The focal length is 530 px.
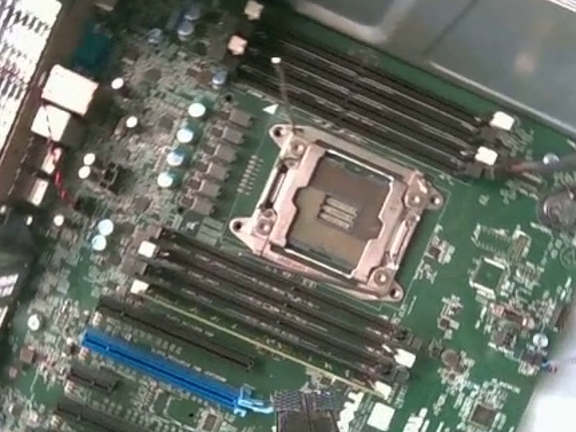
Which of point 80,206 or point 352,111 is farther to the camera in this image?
point 352,111

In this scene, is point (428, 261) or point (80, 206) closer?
point (80, 206)

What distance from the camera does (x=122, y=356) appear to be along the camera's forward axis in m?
0.28

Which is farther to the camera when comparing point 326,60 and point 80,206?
point 326,60

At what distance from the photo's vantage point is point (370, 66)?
0.960 feet

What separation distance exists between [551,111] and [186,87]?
0.20m

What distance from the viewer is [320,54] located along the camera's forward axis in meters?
0.29

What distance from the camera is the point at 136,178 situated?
29.0 cm

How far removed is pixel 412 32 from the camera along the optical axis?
0.887ft

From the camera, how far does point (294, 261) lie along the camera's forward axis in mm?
291

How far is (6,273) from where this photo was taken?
0.847 ft

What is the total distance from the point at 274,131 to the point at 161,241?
0.09 m

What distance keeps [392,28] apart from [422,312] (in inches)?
6.03

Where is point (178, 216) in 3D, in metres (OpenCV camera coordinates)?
(-0.061, 0.000, 0.290)

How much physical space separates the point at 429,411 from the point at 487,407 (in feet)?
0.11

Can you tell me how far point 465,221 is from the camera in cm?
29.8

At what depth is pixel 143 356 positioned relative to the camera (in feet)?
0.91

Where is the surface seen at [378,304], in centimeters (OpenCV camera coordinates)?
(5.1, 5.0, 29.4)

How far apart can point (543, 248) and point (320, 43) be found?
17.0 centimetres

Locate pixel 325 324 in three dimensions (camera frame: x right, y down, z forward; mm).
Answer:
(21, 60, 288)

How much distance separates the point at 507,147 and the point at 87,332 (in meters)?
0.25
